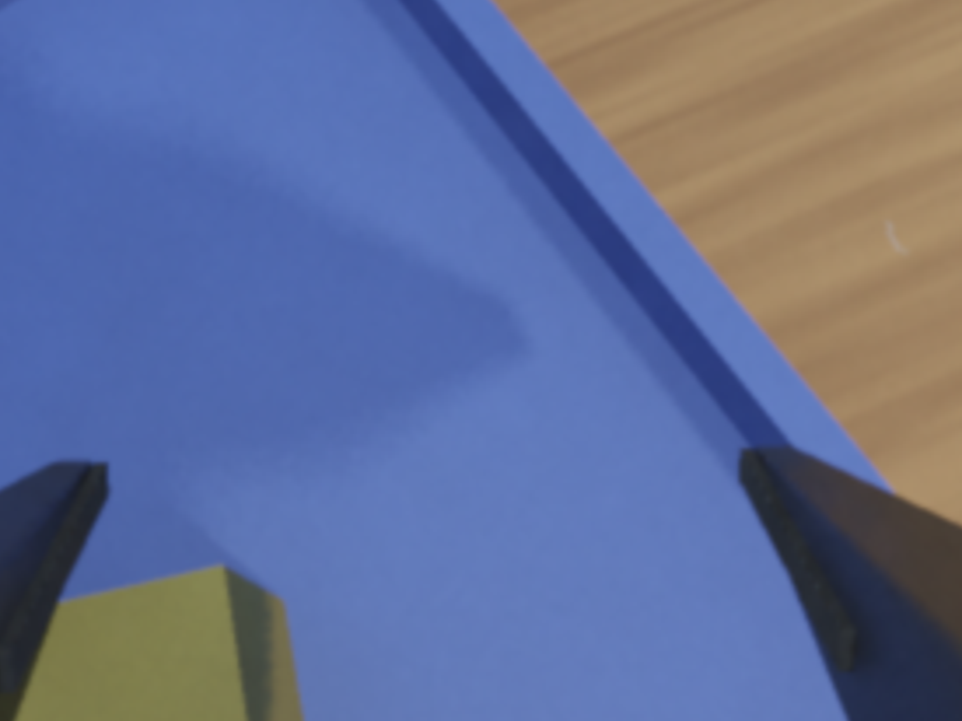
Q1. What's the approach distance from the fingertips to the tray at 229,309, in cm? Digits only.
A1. 4.7

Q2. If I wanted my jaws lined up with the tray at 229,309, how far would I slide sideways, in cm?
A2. left by 2.8

